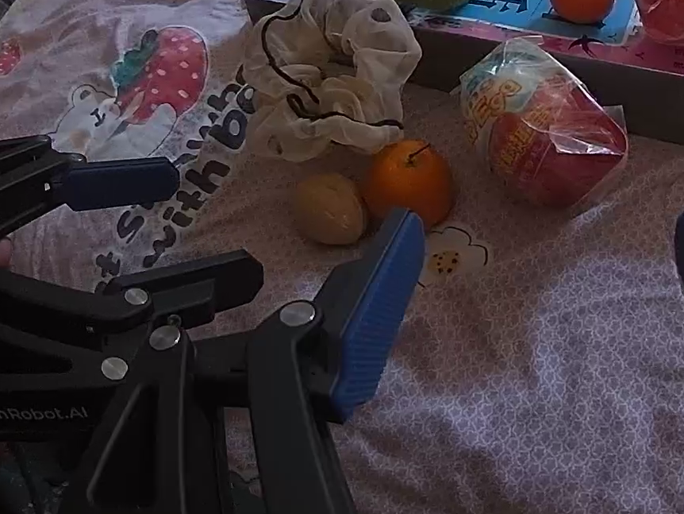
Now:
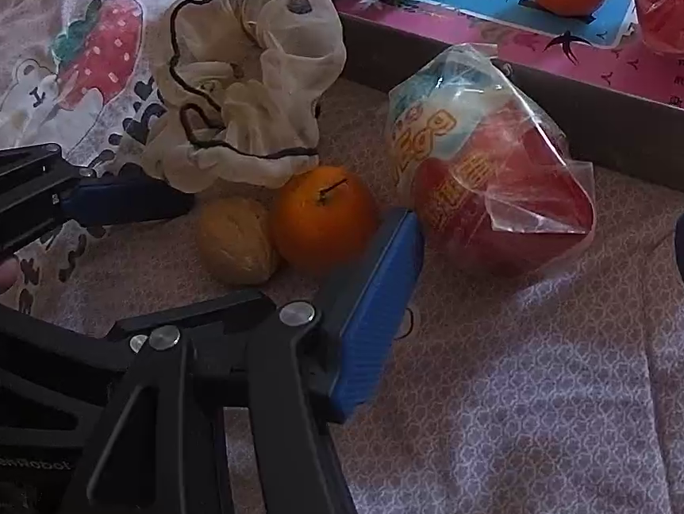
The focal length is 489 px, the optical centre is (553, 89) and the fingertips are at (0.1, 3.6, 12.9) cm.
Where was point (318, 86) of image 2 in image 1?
[401, 77]
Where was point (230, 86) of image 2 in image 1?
[324, 81]
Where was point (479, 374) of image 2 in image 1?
[545, 287]
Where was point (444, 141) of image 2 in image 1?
[514, 100]
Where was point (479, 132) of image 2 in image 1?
[539, 91]
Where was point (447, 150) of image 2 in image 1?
[517, 105]
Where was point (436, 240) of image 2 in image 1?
[509, 175]
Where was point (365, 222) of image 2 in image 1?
[442, 179]
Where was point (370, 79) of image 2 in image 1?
[429, 79]
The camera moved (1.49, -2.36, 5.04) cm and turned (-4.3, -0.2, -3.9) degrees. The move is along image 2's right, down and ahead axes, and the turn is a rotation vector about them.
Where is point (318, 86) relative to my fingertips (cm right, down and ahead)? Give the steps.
Match in image 1: (401, 77)
Lens distortion: too large to triangulate
Depth: about 14.2 cm
Right of the camera: about -7.4 cm
Down from the camera: about -0.1 cm
Offset = (right, down, depth) - fingertips = (-7.4, -0.1, 14.2) - (0.1, 3.6, 12.9) = (-7.5, -3.7, 1.3) cm
Is that point where the fingertips would close? no
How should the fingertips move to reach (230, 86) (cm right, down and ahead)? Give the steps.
Match in image 1: (324, 81)
Lens distortion: too large to triangulate
Depth: about 13.9 cm
Right of the camera: about -10.9 cm
Down from the camera: about -0.1 cm
Offset = (right, down, depth) - fingertips = (-10.9, -0.1, 13.9) - (0.1, 3.6, 12.9) = (-11.0, -3.7, 1.0) cm
Is that point where the fingertips would close? no
